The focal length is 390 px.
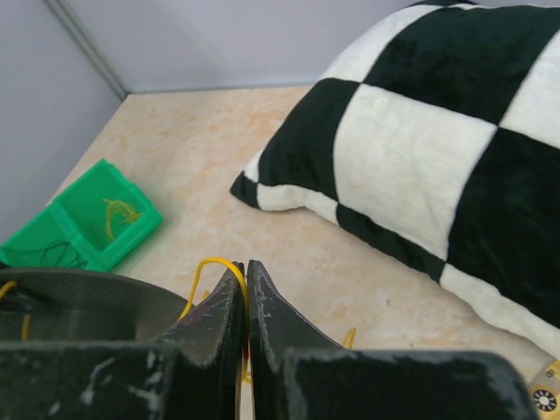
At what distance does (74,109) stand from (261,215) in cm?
60.5

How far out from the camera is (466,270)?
38.4cm

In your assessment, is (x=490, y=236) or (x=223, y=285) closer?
(x=223, y=285)

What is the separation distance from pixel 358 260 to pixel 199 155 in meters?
0.386

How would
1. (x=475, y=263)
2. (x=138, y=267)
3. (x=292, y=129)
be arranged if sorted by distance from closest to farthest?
(x=475, y=263) < (x=292, y=129) < (x=138, y=267)

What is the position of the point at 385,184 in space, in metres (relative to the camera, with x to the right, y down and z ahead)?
(0.107, -0.026, 0.407)

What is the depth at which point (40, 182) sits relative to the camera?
84.6cm

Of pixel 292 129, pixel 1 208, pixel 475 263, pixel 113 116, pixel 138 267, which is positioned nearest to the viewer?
pixel 475 263

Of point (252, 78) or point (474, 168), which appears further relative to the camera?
point (252, 78)

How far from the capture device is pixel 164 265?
605 mm

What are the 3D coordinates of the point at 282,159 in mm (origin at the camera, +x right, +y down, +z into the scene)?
(3, -67, 518)

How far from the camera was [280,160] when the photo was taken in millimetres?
520

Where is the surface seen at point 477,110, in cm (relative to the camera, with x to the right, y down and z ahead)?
(17.2, -8.7, 34.8)

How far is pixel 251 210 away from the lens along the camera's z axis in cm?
61.7

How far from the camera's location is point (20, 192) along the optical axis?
0.808 m

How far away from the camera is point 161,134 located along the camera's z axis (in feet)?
2.703

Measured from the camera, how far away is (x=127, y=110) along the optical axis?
930mm

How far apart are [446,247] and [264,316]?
34.2 centimetres

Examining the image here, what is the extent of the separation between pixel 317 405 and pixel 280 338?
1.84 inches

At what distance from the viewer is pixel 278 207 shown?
0.574 metres

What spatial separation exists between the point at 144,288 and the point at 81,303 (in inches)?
1.74

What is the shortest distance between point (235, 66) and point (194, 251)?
438 millimetres

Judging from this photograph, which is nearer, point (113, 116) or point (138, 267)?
point (138, 267)
